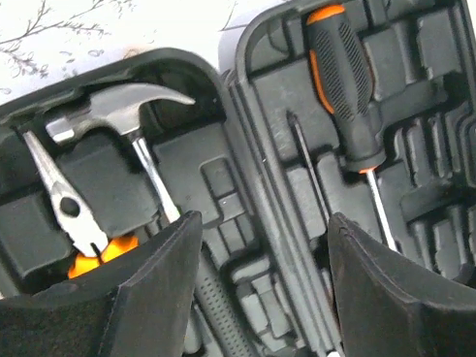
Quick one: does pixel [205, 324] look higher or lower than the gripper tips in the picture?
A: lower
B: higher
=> A
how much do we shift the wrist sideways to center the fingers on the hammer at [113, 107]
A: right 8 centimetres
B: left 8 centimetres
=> B
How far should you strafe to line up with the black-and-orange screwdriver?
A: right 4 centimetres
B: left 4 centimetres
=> A
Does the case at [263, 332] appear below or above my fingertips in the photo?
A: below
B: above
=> A
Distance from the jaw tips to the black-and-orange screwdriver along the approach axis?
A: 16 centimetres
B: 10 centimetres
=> B
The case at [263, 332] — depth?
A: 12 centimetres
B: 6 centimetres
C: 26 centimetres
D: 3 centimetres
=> C
